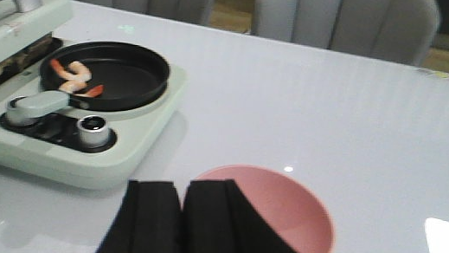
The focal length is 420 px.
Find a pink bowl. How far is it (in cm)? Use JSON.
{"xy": [294, 213], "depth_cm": 39.9}
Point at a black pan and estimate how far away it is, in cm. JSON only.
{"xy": [133, 73], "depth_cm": 59.0}
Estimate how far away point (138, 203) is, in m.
0.098
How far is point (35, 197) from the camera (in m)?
0.444
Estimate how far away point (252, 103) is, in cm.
65.5
